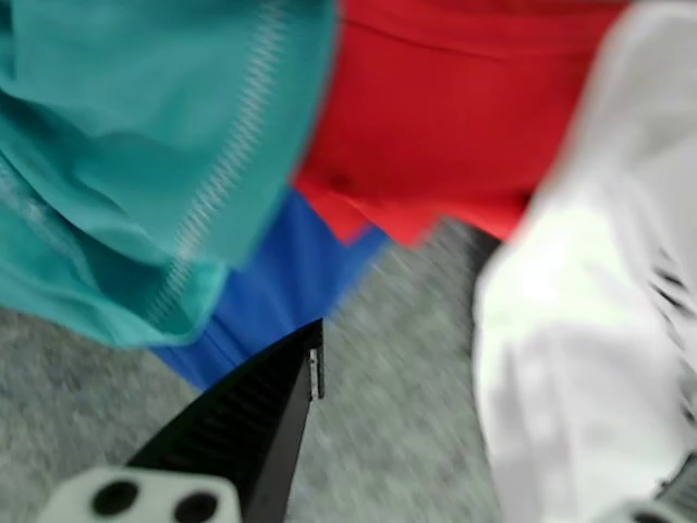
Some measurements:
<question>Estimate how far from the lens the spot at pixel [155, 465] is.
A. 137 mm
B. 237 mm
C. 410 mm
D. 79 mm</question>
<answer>D.</answer>
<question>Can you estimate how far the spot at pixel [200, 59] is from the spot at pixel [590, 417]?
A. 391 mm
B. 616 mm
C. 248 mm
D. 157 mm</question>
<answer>D.</answer>
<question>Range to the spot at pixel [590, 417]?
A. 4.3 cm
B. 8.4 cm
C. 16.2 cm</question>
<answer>C.</answer>
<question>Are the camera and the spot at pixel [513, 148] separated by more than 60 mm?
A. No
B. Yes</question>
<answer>B.</answer>
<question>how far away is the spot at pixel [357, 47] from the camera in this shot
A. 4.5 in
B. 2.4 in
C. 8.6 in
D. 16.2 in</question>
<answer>A.</answer>
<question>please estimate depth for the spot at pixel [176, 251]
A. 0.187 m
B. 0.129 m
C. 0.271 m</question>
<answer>B.</answer>
